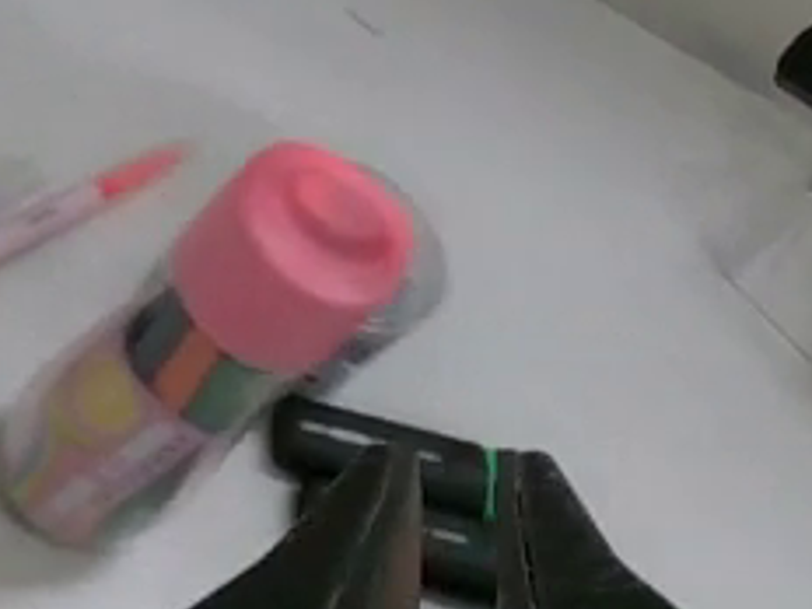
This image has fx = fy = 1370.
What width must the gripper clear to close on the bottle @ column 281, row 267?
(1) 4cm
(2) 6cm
(1)
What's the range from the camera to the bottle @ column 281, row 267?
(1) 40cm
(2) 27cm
(2)
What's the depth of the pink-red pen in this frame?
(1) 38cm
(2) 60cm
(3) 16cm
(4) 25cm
(1)
